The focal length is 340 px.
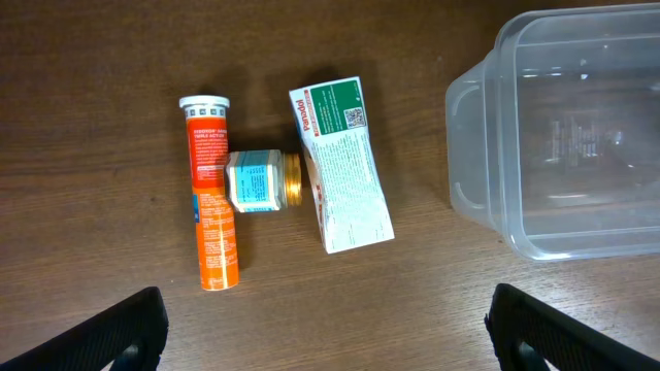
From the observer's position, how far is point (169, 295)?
0.864 ft

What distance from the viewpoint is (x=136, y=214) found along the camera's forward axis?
0.847ft

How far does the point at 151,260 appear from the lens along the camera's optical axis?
0.261m

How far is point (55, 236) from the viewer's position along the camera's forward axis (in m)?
0.254

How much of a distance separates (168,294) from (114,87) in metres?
0.165

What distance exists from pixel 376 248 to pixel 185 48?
0.712ft

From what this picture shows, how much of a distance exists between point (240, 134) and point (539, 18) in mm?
204

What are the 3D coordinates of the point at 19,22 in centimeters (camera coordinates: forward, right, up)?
(24.5, -23.0, 12.1)

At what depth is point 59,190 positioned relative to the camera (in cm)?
25.3

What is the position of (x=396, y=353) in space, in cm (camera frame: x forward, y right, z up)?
(28.0, 5.5, -14.1)

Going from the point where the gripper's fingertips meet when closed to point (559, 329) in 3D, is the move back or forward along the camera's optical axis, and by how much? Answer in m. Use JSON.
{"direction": "back", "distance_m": 0.027}

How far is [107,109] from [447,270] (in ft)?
0.977

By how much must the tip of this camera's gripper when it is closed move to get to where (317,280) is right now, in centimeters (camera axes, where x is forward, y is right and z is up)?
(17.7, -1.1, -4.3)

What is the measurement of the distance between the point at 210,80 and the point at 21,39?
0.140m

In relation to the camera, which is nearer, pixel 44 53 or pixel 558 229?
pixel 44 53

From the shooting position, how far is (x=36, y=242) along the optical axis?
25.3 cm

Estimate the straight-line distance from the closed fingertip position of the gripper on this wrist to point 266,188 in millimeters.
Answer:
141

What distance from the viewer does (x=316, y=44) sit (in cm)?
26.2

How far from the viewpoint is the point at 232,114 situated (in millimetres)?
260

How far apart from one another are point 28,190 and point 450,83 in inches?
13.32

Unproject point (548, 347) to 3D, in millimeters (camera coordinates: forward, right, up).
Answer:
(71, 46, -35)

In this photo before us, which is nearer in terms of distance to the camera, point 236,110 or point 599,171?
point 236,110

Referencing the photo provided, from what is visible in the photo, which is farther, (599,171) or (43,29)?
(599,171)

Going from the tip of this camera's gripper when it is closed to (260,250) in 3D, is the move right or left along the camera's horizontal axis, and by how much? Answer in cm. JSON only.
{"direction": "left", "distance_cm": 5.6}

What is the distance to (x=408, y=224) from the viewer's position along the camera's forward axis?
0.275 m
